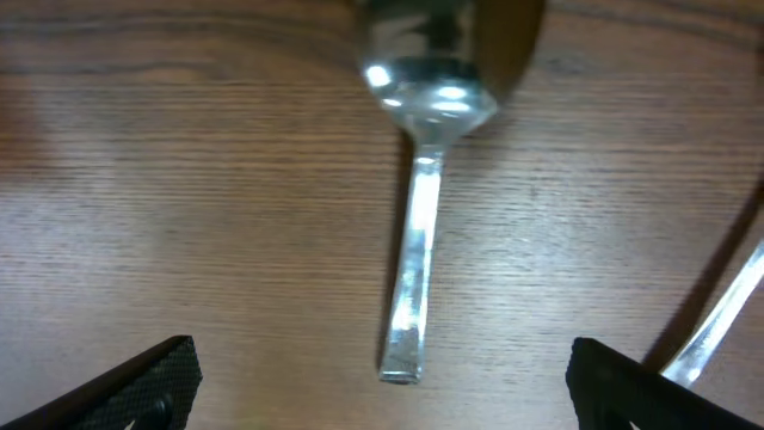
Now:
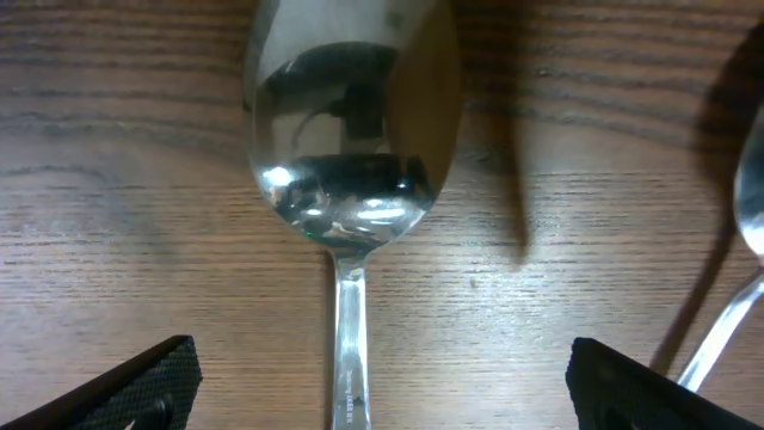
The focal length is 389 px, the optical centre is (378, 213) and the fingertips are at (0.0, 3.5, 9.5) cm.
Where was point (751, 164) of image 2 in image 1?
out of view
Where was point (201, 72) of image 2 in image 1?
out of view
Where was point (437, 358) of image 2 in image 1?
[491, 269]
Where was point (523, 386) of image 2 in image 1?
[569, 302]
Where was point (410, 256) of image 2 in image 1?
[478, 160]
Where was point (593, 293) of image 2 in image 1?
[647, 205]
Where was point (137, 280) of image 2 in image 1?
[226, 178]
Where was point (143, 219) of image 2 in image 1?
[239, 116]
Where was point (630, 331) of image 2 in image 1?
[679, 248]
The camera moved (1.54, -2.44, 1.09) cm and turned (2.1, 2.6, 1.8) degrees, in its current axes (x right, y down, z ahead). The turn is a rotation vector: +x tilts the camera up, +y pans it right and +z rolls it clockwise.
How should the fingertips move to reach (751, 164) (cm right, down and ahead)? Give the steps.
In image 1: out of view, so can't triangulate
Estimated depth ~ 8.8 cm
Right of the camera = (x - centre x) * depth / focal length = (751 - 378) * 8.8 / 389 = 8.4 cm
Down from the camera = (y - centre y) * depth / focal length = (164 - 213) * 8.8 / 389 = -1.1 cm
From the fingertips = (right, down, depth) - fingertips = (8.4, -1.1, 8.8) - (0.0, 3.5, 9.5) = (8.4, -4.6, -0.7) cm
Would closing now pinch that exact spot? no
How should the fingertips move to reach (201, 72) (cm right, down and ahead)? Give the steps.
In image 1: out of view, so can't triangulate
Estimated depth ~ 8.3 cm
Right of the camera = (x - centre x) * depth / focal length = (201 - 378) * 8.3 / 389 = -3.8 cm
Down from the camera = (y - centre y) * depth / focal length = (72 - 213) * 8.3 / 389 = -3.0 cm
From the fingertips = (right, down, depth) - fingertips = (-3.8, -3.0, 8.3) - (0.0, 3.5, 9.5) = (-3.8, -6.5, -1.2) cm
Would closing now pinch that exact spot? no
